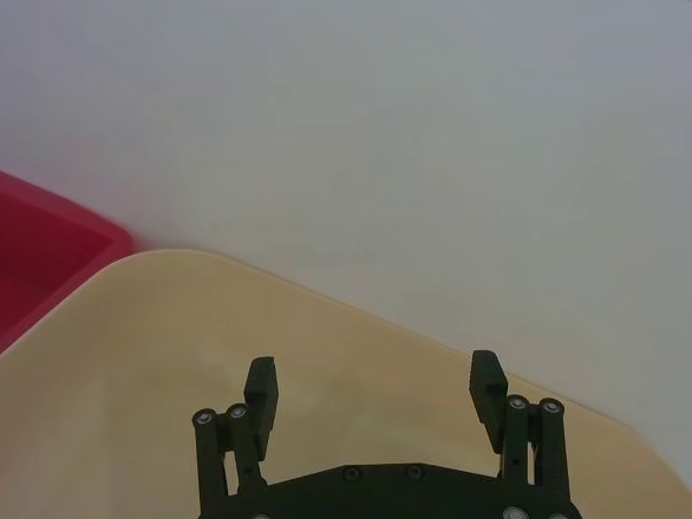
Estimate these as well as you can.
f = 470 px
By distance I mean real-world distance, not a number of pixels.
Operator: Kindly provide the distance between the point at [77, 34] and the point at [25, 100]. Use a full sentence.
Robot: The point at [77, 34] and the point at [25, 100] sit about 2.2 inches from each other.
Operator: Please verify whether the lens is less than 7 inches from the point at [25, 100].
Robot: No.
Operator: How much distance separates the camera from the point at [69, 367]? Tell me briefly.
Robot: The scene depth at the point at [69, 367] is 8.5 inches.
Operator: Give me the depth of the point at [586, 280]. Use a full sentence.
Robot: In camera coordinates, the point at [586, 280] has a depth of 8.9 inches.
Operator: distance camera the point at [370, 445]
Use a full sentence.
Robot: The range from the camera to the point at [370, 445] is 10.0 inches.
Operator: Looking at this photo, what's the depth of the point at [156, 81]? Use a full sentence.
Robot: The point at [156, 81] lies at roughly 8.9 inches from the camera.
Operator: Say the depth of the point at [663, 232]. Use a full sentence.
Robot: The point at [663, 232] appears at a camera distance of 8.0 inches.
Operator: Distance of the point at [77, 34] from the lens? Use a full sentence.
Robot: From the lens, the point at [77, 34] is about 8.8 inches away.
